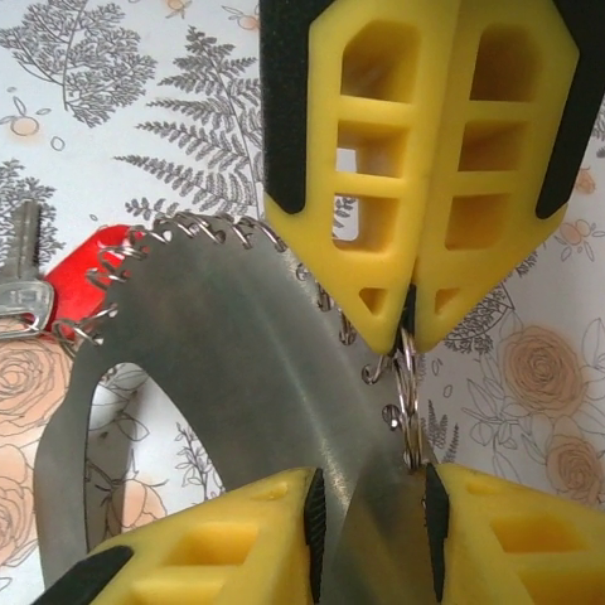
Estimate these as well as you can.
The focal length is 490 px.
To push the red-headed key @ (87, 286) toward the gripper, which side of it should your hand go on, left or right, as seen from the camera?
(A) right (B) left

B

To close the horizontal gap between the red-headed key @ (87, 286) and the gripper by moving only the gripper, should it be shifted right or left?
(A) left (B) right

A

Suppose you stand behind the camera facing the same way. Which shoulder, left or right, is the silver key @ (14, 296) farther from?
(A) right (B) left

A

